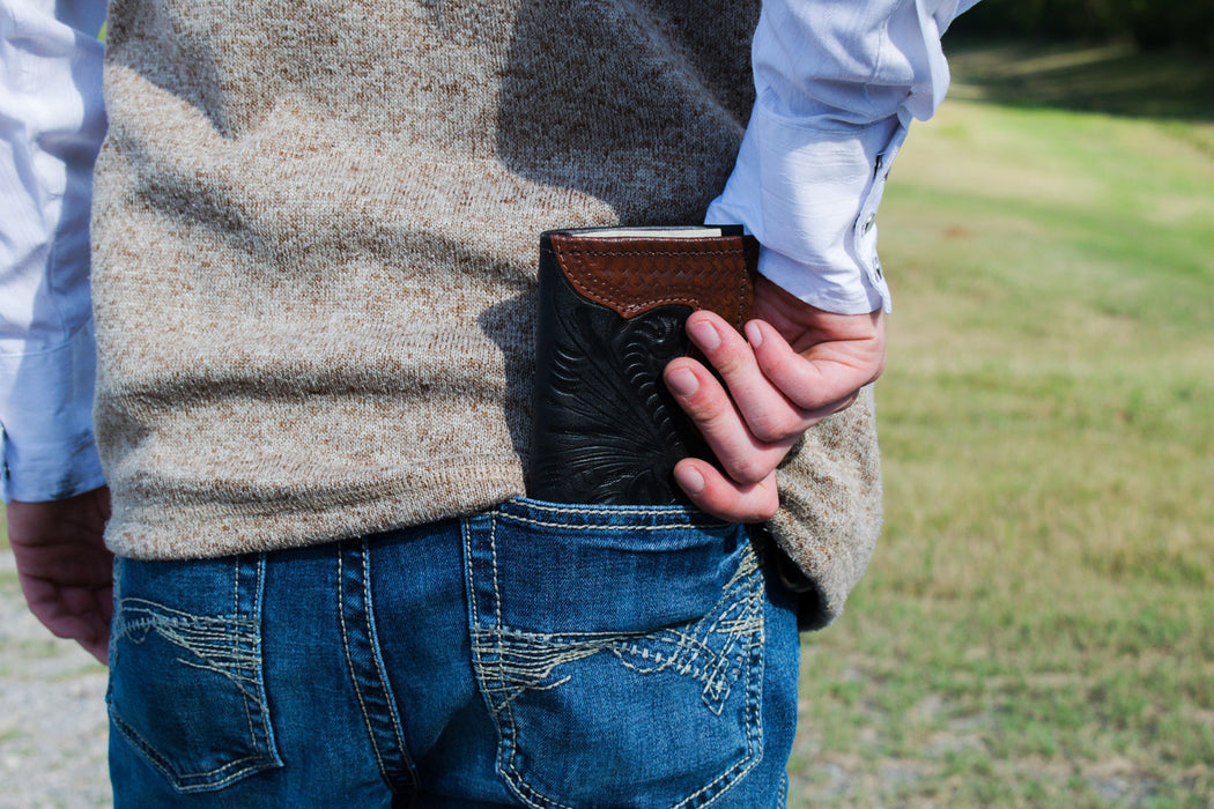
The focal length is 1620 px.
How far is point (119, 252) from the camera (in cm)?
81.7
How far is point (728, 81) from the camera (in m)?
0.817
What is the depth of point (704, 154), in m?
0.799
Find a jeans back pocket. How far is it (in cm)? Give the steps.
Pixel: (191, 668)
Opposite edges: (174, 562), (211, 787)
Size in pixels = sqrt((211 - 174)^2 + (787 - 562)^2) = 228 px
Actual size ≈ 11.4 cm
Distance from the camera = focal length * actual size / size in pixels = 1620 * 11.4 / 228 = 81.0 cm
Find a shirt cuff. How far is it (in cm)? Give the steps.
Pixel: (815, 206)
Opposite edges: (761, 106), (849, 313)
Size in pixels = sqrt((849 - 761)^2 + (313 - 106)^2) = 225 px
Actual size ≈ 10.4 cm
Distance from the camera = focal length * actual size / size in pixels = 1620 * 10.4 / 225 = 74.9 cm
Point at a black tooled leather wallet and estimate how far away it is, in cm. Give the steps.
Pixel: (624, 356)
Opposite edges: (576, 501), (665, 229)
Size in pixels = sqrt((665 - 576)^2 + (501 - 229)^2) = 286 px
Actual size ≈ 13.7 cm
Distance from the camera = focal length * actual size / size in pixels = 1620 * 13.7 / 286 = 77.6 cm
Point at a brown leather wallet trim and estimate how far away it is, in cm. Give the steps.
Pixel: (663, 272)
Opposite edges: (556, 262), (753, 279)
Size in pixels = sqrt((753 - 556)^2 + (279 - 262)^2) = 198 px
Actual size ≈ 9.3 cm
Distance from the camera = focal length * actual size / size in pixels = 1620 * 9.3 / 198 = 76.1 cm
